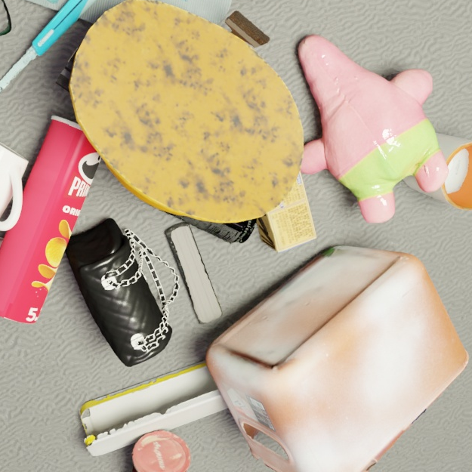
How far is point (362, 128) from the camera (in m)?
0.780
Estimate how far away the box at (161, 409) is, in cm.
88.3
